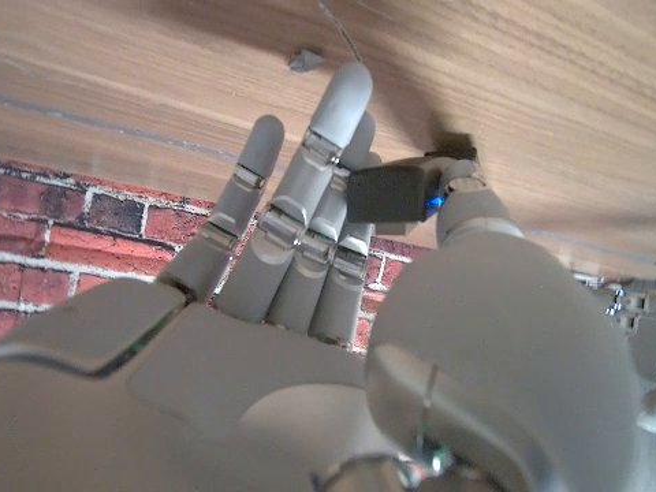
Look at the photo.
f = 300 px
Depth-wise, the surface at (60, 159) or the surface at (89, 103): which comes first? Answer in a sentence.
Comparing the surface at (60, 159) with the surface at (89, 103), the nearer to the camera is the surface at (89, 103).
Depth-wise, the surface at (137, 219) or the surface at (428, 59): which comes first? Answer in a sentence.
Comparing the surface at (137, 219) with the surface at (428, 59), the nearer to the camera is the surface at (428, 59).
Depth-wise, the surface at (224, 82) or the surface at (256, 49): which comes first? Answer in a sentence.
Comparing the surface at (224, 82) with the surface at (256, 49), the nearer to the camera is the surface at (256, 49).
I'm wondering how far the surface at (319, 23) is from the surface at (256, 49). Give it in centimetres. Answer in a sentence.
The Euclidean distance from the surface at (256, 49) to the surface at (319, 23) measures 4.2 centimetres.
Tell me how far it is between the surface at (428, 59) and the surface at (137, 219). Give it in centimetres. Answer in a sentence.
The distance from the surface at (428, 59) to the surface at (137, 219) is 53.6 centimetres.
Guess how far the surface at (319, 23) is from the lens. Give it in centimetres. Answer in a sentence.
The surface at (319, 23) appears at a camera distance of 14.8 centimetres.
